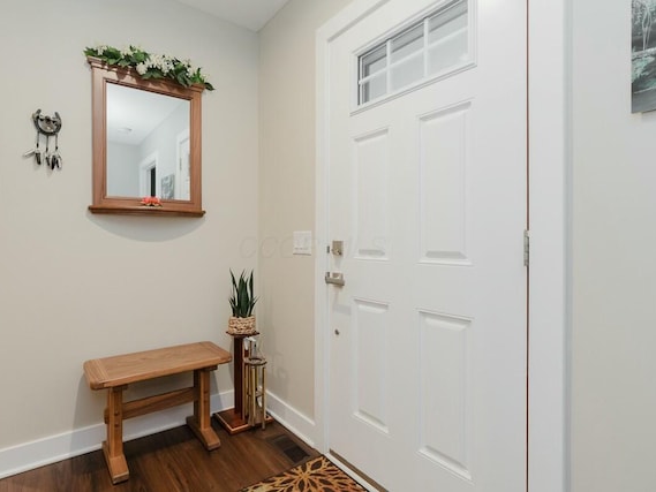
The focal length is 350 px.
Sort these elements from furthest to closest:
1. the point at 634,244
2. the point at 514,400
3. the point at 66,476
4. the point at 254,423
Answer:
the point at 254,423, the point at 66,476, the point at 514,400, the point at 634,244

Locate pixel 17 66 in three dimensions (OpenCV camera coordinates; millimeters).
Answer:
(-1587, -920, 1722)

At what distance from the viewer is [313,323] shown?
2.04 metres

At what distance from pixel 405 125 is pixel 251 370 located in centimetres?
163

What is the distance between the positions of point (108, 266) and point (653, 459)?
7.84 feet

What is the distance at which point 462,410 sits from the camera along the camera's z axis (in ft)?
4.35

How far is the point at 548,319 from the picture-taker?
1085 millimetres

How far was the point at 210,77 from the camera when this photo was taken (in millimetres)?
2323

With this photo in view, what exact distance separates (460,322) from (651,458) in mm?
576

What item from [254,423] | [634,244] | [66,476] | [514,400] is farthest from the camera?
[254,423]

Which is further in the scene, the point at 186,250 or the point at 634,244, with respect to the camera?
the point at 186,250

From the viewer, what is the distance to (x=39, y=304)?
5.88 ft

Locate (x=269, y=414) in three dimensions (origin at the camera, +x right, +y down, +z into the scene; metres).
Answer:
(-0.40, 1.13, 2.35)

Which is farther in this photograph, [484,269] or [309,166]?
[309,166]

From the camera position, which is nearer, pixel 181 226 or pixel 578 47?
pixel 578 47

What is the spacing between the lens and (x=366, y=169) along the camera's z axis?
1.70m

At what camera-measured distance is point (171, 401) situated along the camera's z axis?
196 cm

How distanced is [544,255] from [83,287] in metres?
2.20

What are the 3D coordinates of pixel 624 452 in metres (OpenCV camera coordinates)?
(0.79, 0.55, 0.97)

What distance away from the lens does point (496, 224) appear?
1218 mm

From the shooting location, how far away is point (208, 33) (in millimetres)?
2315

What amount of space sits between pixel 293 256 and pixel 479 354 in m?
1.25

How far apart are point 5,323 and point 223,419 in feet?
4.28
